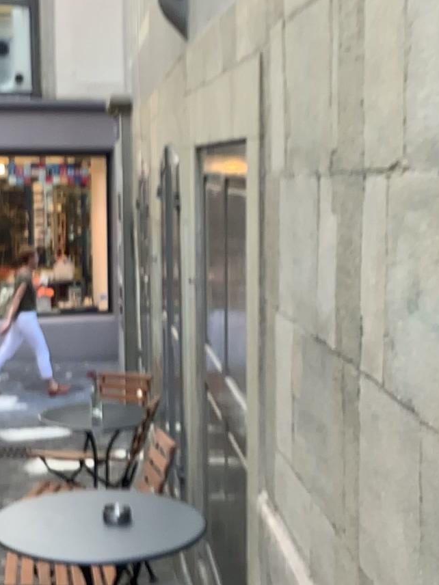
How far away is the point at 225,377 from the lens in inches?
147

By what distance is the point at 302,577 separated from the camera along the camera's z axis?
2.11m

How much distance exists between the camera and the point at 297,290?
2154 millimetres

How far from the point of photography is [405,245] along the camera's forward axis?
1427mm

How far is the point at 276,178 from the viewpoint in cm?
234

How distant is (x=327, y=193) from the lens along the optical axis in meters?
1.85

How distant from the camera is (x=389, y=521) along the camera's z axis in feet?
5.00

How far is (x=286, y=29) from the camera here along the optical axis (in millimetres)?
2193

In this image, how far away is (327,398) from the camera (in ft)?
6.23
